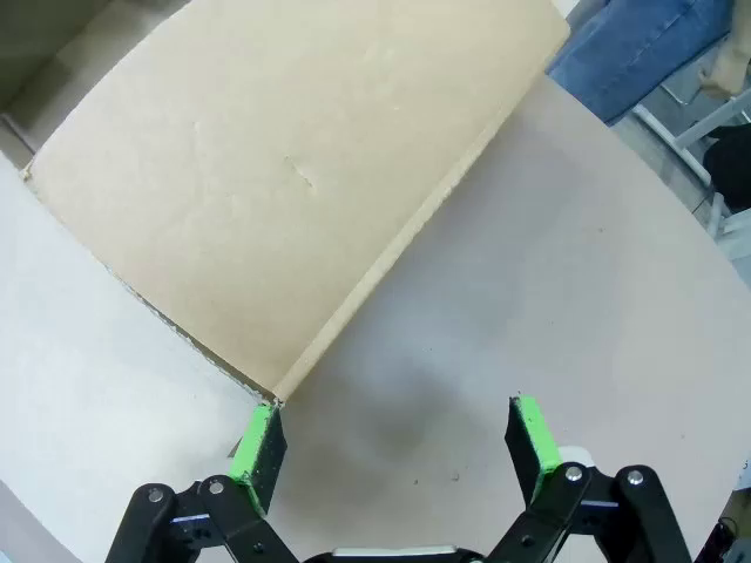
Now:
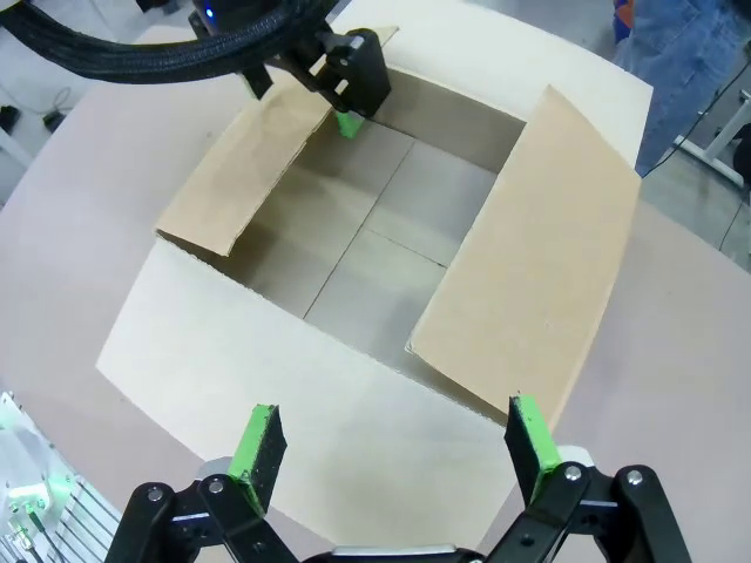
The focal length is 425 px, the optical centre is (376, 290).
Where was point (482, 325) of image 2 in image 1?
[155, 142]
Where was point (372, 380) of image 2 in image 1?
[36, 235]
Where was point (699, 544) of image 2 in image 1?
out of view
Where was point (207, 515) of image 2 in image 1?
on the gripper
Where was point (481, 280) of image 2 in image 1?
[177, 67]
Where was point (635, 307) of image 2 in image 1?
[538, 233]
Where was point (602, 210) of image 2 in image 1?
[478, 30]
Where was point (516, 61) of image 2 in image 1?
out of view
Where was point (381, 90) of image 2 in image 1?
out of view
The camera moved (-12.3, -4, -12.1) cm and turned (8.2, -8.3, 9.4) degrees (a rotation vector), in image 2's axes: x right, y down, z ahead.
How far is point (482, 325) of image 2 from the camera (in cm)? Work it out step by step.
Match in image 1: (155, 142)
Lens distortion: too large to triangulate
Depth ≈ 25.2 cm
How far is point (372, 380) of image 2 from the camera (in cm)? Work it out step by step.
Match in image 1: (36, 235)
Lens distortion: too large to triangulate
Depth ≈ 28.1 cm
